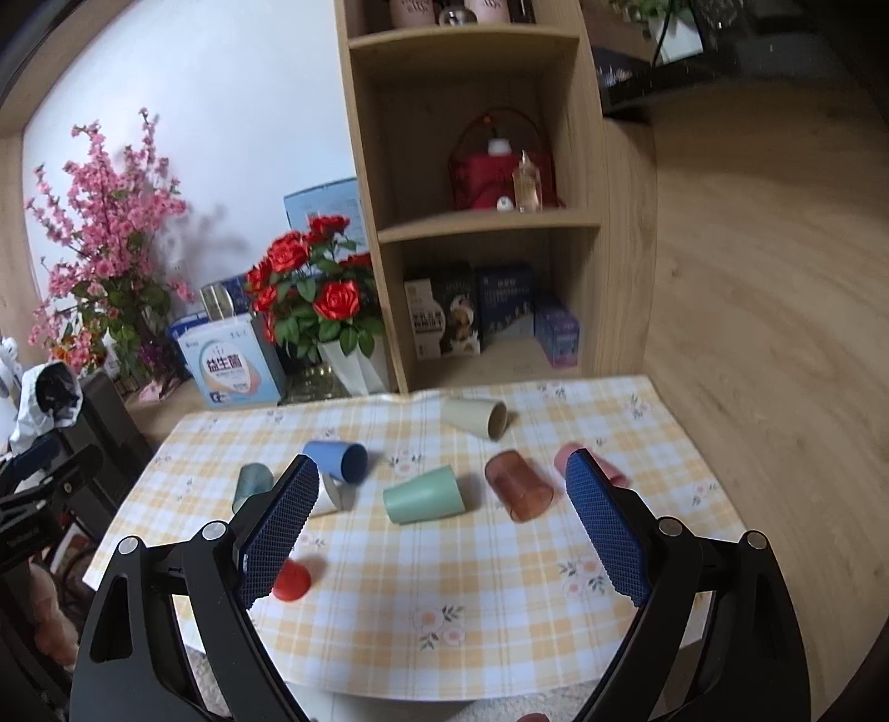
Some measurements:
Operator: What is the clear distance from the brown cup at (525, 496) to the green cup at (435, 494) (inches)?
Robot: 2
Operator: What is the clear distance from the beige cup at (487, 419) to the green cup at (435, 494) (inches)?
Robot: 5
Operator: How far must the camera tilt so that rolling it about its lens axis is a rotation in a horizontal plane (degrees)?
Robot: 61
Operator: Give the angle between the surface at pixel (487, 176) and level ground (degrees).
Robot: 85
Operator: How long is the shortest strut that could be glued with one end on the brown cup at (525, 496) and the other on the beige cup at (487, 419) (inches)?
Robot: 3
